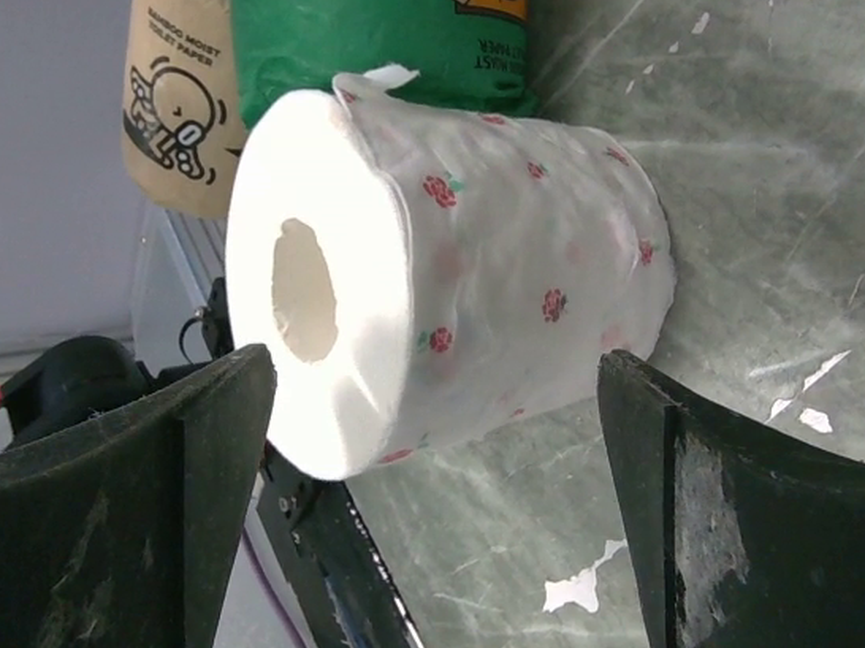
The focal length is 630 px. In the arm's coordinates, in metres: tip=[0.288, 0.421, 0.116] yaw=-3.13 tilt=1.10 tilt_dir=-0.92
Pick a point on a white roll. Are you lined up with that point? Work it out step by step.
White roll: pixel (439, 266)
Where the gripper would land if lowered straight down: (447, 352)
Gap right in the picture ~ 0.002 m
Gap up in the picture ~ 0.020 m
Picture right, in the arm's axes = (cos(yaw), sin(yaw)) = (cos(-3.13), sin(-3.13)) = (-1.000, -0.012)
Picture up, in the arm's axes = (-sin(yaw), cos(yaw)) = (0.012, -1.000)
Move = gap right * picture right + gap up * picture up = 0.002 * (-1.000, -0.012) + 0.020 * (0.012, -1.000) = (-0.002, -0.020) m
Goal = tip + move = (0.288, 0.421) + (-0.002, -0.020) = (0.286, 0.401) m
Length of the move = sqrt((-0.002)**2 + (-0.020)**2) = 0.02010 m
Lined up (within 0.02 m)? 0.02010 >= 0.02, so no
